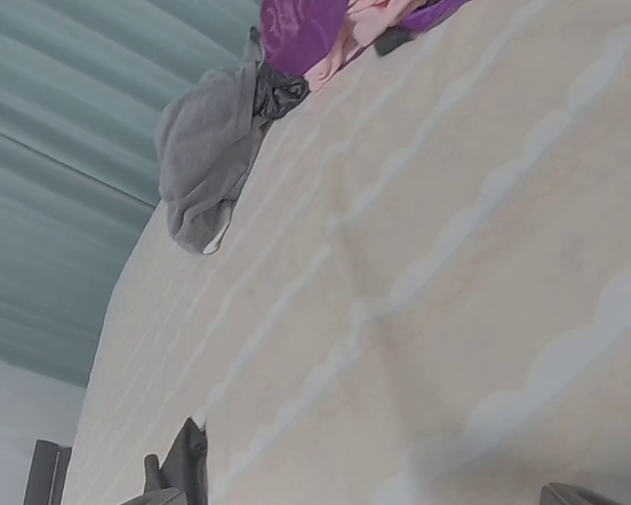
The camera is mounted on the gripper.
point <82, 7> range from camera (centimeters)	122
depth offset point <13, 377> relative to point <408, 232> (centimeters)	200
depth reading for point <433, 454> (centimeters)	12
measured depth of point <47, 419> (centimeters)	216
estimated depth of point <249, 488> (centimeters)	20
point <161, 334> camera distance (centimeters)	52
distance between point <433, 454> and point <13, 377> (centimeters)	303
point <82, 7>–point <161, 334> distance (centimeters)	140
